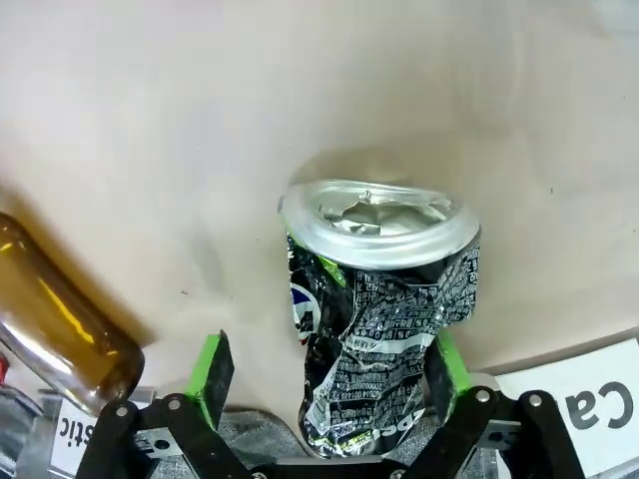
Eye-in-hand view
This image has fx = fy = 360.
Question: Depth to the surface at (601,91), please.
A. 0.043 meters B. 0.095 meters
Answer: B. 0.095 meters

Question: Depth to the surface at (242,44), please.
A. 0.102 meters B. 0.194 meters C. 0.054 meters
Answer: A. 0.102 meters

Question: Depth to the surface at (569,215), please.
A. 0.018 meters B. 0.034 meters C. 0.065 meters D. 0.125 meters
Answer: D. 0.125 meters

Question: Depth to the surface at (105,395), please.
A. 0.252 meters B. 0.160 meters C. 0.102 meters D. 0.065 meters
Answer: B. 0.160 meters

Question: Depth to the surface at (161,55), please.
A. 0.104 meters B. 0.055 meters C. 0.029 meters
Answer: A. 0.104 meters

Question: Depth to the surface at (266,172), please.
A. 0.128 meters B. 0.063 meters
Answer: A. 0.128 meters

